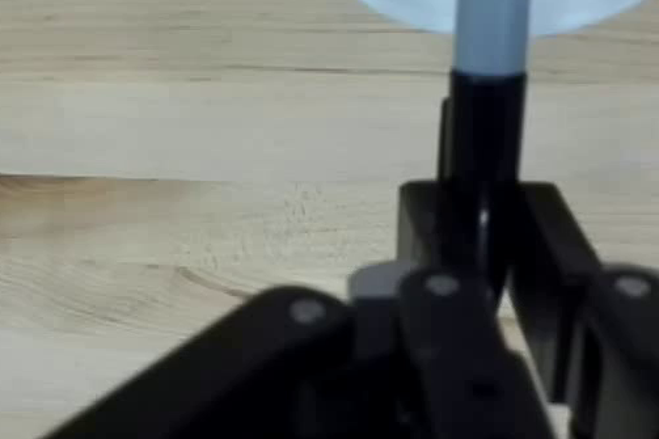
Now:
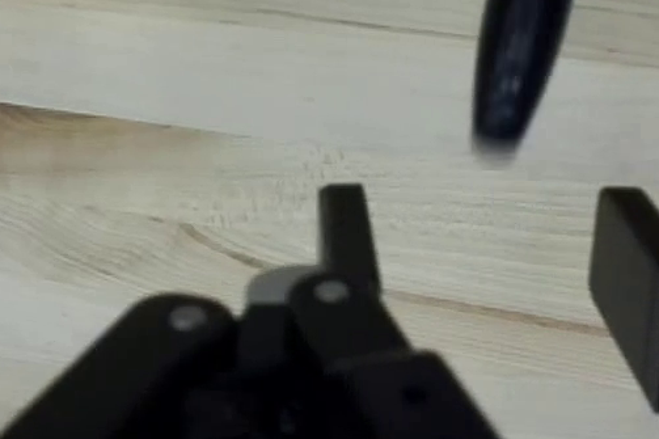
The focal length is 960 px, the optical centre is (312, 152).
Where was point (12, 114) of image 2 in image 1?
[5, 183]
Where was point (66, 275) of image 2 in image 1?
[74, 326]
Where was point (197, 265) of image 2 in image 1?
[196, 304]
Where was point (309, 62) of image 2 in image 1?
[278, 108]
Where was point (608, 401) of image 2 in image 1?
hidden
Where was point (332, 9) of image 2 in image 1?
[293, 59]
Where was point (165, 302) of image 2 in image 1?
on the gripper
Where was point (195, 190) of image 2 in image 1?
[186, 235]
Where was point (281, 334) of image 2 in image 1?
on the gripper
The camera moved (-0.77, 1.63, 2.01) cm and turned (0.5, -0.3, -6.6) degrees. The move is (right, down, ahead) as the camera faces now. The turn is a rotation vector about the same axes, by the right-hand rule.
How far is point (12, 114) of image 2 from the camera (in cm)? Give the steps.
Match in image 1: (5, 183)
Lens distortion: small
Corrected for the turn = (5, 183) rotated by (-0.5, 0.3, 6.6) degrees = (8, 156)
Parallax in y = 156 - 114 = 42 px
Pixels from centre = 156 - 152 = 4 px
Depth = (focal length * move down - pixels from centre * move ahead) / parallax = (960 * 1.63 - 4 * 2.01) / 42 = (1564.8 - 8.04) / 42 = 1556.76 / 42 = 37.1 cm
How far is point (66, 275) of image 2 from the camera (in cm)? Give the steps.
Match in image 1: (74, 326)
Lens distortion: small
Corrected for the turn = (74, 326) rotated by (-0.5, 0.3, 6.6) degrees = (60, 306)
Parallax in y = 306 - 275 = 31 px
Pixels from centre = 306 - 152 = 154 px
Depth = (focal length * move down - pixels from centre * move ahead) / parallax = (960 * 1.63 - 154 * 2.01) / 31 = (1564.8 - 309.54) / 31 = 1255.26 / 31 = 40.5 cm
